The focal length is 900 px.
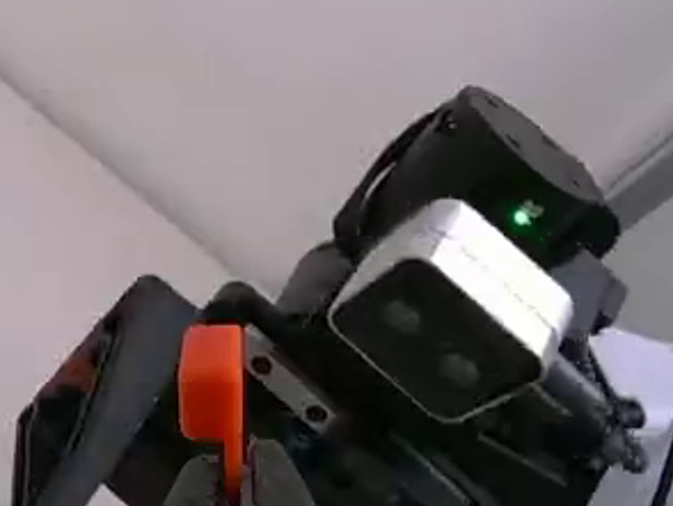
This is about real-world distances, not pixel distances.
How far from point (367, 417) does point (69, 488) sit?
3.61 inches

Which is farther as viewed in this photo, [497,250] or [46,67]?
[46,67]

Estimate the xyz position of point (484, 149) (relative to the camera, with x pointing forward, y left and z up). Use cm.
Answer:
(28.1, -4.5, 3.2)

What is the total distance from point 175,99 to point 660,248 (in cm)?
54.5

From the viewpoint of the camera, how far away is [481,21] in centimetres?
90.5

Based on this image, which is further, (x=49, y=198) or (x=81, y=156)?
(x=81, y=156)

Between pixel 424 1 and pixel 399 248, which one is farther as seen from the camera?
pixel 424 1

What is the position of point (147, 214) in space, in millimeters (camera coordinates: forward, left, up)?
(992, 213, 44)

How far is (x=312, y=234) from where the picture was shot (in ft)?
3.37

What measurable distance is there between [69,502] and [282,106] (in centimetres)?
79.6

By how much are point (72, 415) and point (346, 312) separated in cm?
7.8

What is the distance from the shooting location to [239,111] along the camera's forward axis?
37.73 inches

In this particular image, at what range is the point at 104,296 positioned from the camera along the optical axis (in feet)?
2.71

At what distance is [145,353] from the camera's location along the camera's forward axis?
211mm

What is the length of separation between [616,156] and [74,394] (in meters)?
0.83

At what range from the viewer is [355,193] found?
0.32 m

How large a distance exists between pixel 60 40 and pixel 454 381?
0.83 m

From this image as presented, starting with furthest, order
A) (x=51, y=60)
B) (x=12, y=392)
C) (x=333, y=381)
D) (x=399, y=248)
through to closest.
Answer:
(x=51, y=60), (x=12, y=392), (x=333, y=381), (x=399, y=248)

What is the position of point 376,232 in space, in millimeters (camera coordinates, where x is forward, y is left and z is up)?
(297, -12, 7)

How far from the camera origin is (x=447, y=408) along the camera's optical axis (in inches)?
8.30

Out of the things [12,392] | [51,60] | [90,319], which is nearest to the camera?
[12,392]

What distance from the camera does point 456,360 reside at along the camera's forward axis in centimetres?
20.3

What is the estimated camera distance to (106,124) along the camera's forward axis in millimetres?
971
